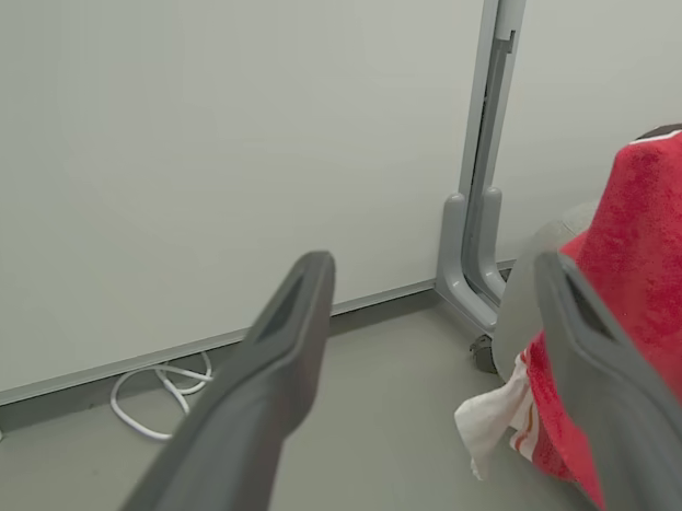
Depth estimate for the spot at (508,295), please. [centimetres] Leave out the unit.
65
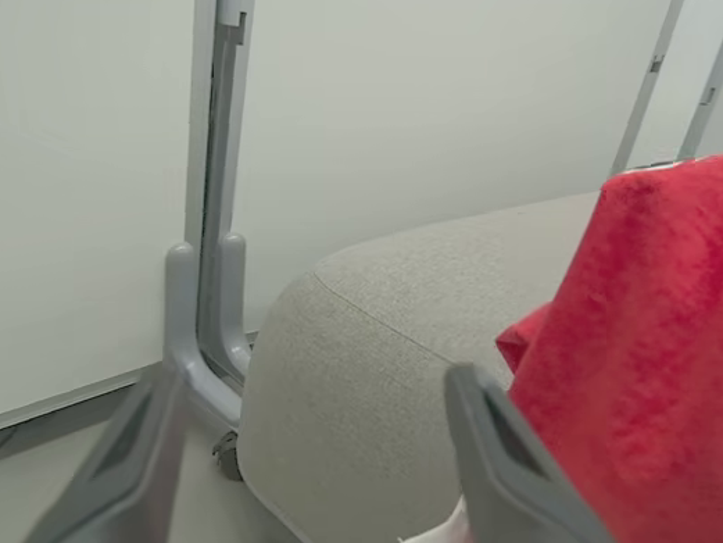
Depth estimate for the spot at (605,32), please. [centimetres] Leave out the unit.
130
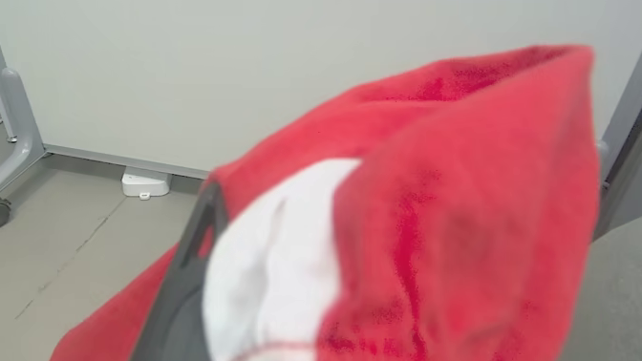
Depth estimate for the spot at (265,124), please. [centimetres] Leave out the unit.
74
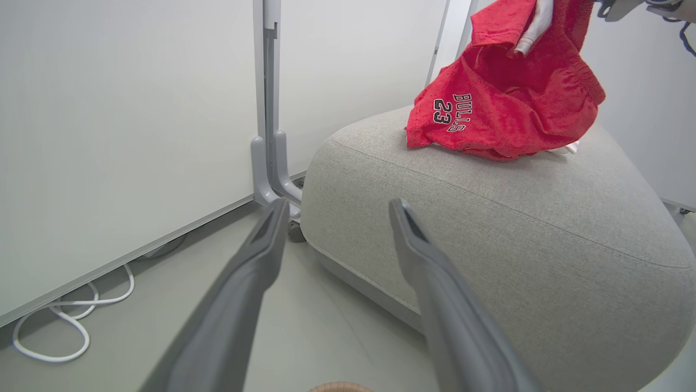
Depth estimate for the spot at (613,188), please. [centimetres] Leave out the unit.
34
